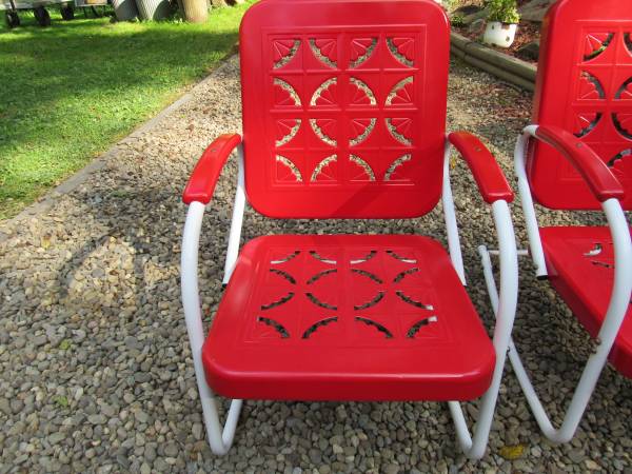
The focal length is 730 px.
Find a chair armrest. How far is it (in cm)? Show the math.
Location: (583, 162)
Edges: (539, 125), (621, 198)
Span in pixels = √((621 − 539)² + (198 − 125)²) = 110 px
Physical span ≈ 21.3 cm
Depth = focal length × physical span / span in pixels = 730 × 21.3 / 110 = 141.4 cm
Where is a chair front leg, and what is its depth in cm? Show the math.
Location: (498, 339)
Edges: (473, 457), (507, 204)
Span in pixels = √((507 − 473)² + (457 − 204)²) = 255 px
Physical span ≈ 46.7 cm
Depth = focal length × physical span / span in pixels = 730 × 46.7 / 255 = 133.7 cm
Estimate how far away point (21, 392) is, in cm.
181.2
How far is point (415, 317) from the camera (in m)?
1.44
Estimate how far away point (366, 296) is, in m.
1.51
